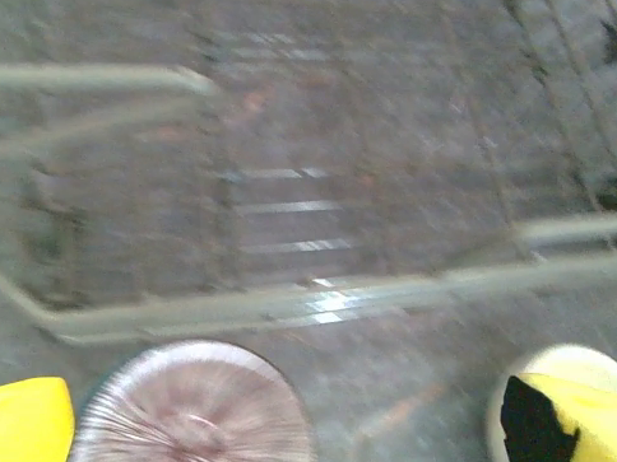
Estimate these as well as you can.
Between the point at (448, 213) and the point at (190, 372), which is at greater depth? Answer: point at (448, 213)
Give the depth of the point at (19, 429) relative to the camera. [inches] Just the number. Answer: 3.0
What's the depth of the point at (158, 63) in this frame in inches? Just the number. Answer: 15.4
